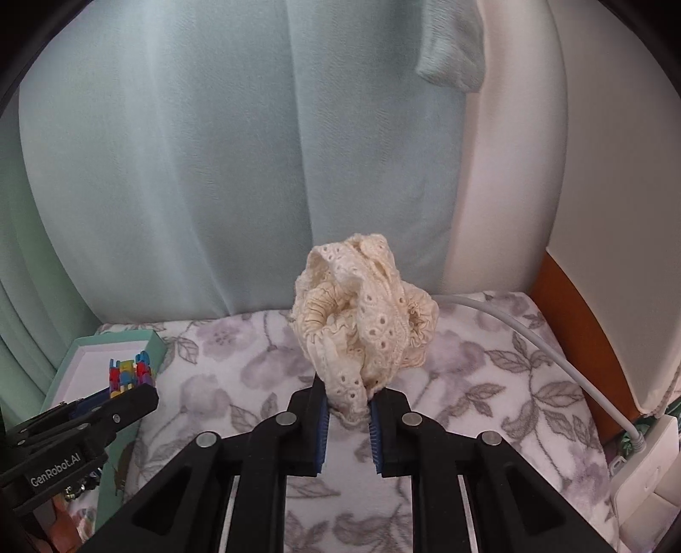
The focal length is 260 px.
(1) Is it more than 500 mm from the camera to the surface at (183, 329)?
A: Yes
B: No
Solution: B
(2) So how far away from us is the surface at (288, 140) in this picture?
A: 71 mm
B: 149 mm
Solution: B
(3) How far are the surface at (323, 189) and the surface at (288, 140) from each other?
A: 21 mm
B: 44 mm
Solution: B
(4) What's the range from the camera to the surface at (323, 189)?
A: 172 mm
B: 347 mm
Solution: A
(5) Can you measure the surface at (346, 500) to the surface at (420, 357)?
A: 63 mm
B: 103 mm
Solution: B
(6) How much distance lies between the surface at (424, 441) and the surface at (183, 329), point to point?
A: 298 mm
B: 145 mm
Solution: A
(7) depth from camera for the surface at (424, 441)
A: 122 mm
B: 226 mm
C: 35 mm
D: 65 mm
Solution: D
